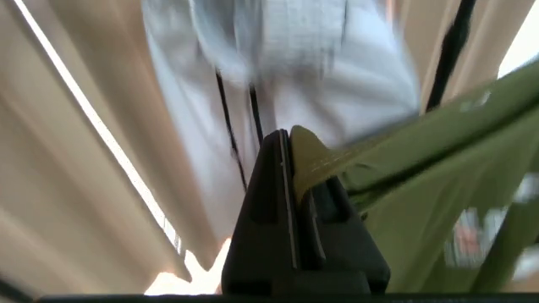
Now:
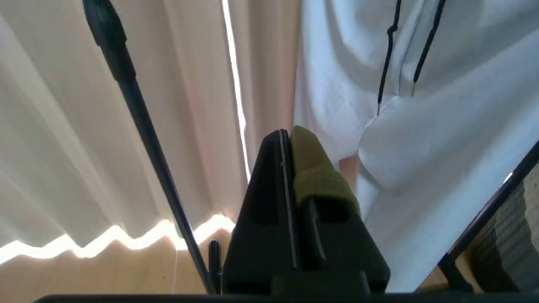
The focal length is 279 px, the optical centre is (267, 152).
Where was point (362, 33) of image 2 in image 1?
[220, 130]
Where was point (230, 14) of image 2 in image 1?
[94, 116]
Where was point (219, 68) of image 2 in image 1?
[104, 163]
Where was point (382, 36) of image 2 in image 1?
[236, 137]
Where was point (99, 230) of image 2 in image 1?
out of view
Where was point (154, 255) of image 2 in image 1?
out of view
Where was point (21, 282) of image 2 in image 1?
out of view
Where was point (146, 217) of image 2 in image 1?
out of view
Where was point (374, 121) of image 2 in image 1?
hidden
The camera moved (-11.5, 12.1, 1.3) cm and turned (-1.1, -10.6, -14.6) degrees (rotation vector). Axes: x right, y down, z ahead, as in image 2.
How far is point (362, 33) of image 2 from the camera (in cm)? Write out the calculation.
Match in image 1: (220, 130)
Lens distortion: small
With the camera's turn undone = (220, 130) rotated by (1.1, 10.6, 14.6) degrees = (279, 120)
Shift in y = 120 - 33 = 87 px
Pixels from centre = 120 - 152 = -32 px
Depth = (focal length × move down - pixels from centre × move ahead) / shift = (279 × 12.1 - (-32) × 1.3) / 87 = (3375.9 - (-41.6)) / 87 = 3417.5 / 87 = 39.3 cm
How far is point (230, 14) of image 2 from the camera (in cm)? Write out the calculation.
Match in image 1: (94, 116)
Lens distortion: small
With the camera's turn undone = (94, 116) rotated by (1.1, 10.6, 14.6) degrees = (171, 81)
Shift in y = 81 - 14 = 67 px
Pixels from centre = 81 - 152 = -71 px
Depth = (focal length × move down - pixels from centre × move ahead) / shift = (279 × 12.1 - (-71) × 1.3) / 67 = (3375.9 - (-92.3)) / 67 = 3468.2 / 67 = 51.8 cm
